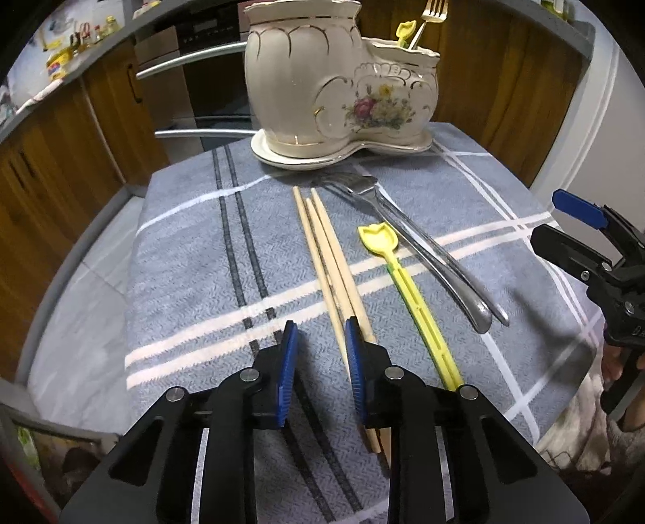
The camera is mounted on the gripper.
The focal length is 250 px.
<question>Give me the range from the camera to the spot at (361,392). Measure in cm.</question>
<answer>About 7.5cm.</answer>
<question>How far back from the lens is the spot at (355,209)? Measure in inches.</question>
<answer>Around 7.3in.</answer>
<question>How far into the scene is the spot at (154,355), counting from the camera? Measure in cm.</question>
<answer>I'd say 11.7cm.</answer>
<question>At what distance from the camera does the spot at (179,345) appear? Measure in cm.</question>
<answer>About 12.3cm from the camera.</answer>
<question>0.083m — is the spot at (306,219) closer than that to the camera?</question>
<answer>No</answer>
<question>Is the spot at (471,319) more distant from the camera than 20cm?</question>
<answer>No</answer>
